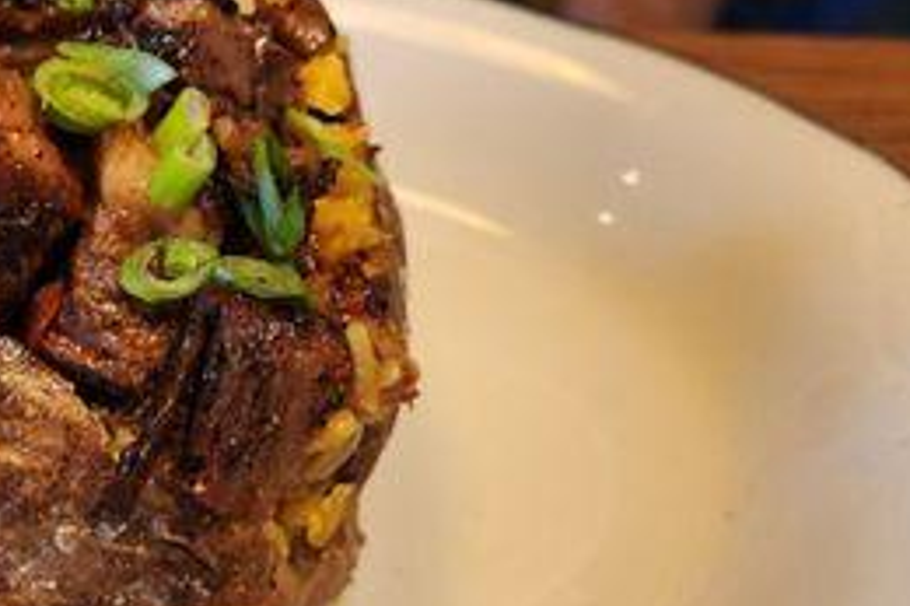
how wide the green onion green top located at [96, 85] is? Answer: Approximately 1.0 centimetres.
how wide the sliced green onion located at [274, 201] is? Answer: Approximately 0.7 centimetres.
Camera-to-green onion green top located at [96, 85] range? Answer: It's about 29.6 centimetres away.
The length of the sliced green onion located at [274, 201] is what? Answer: Somewhere around 1.5 centimetres.
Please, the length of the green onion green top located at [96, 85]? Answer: Roughly 1.7 centimetres at its longest.
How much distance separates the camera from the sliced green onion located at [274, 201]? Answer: 29.5 centimetres from the camera.
